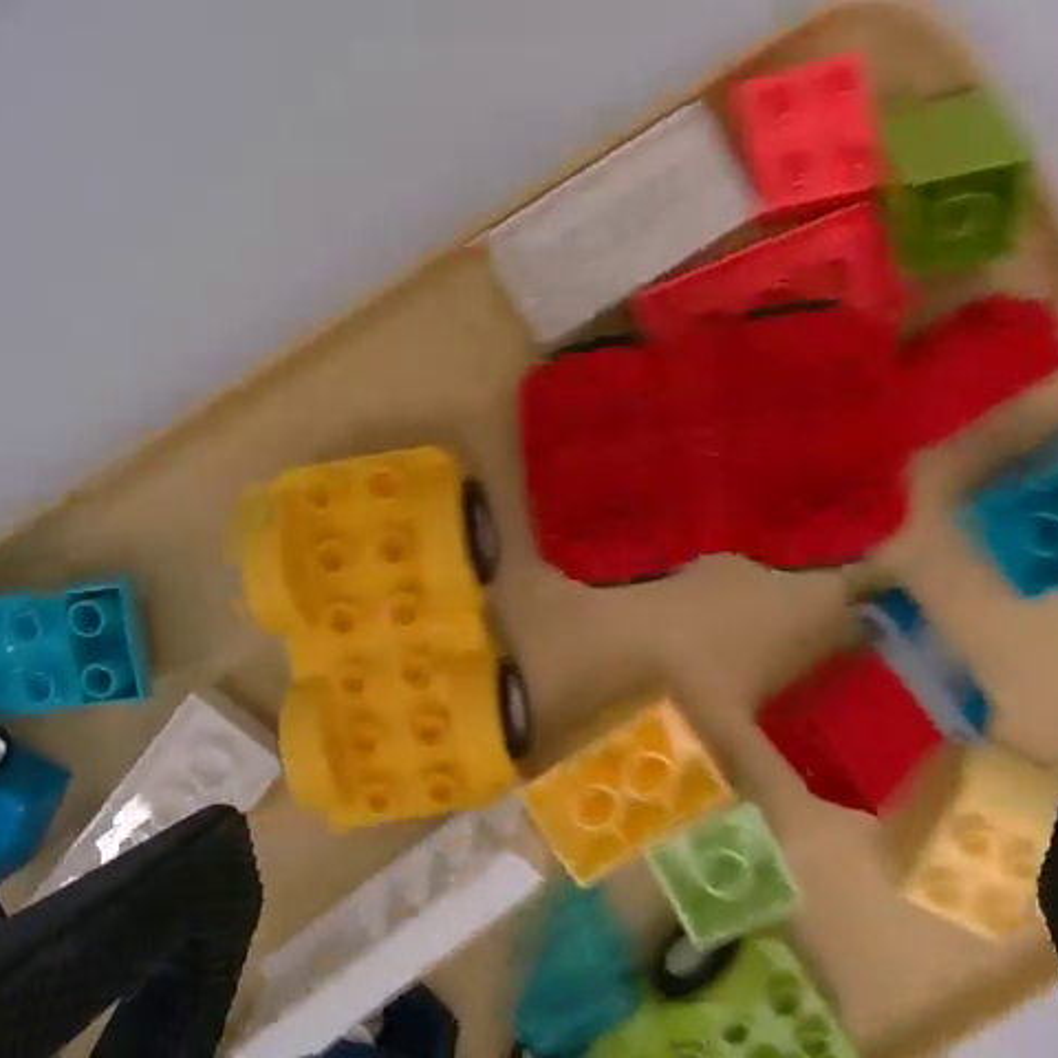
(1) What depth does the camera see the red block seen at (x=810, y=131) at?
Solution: About 21.4 cm from the camera.
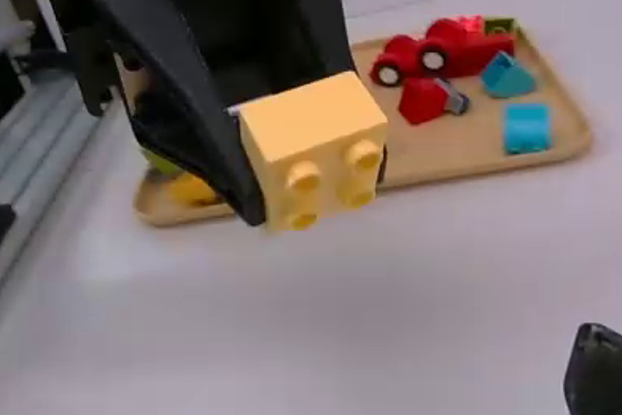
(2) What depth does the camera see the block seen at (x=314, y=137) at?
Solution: About 15.1 cm from the camera.
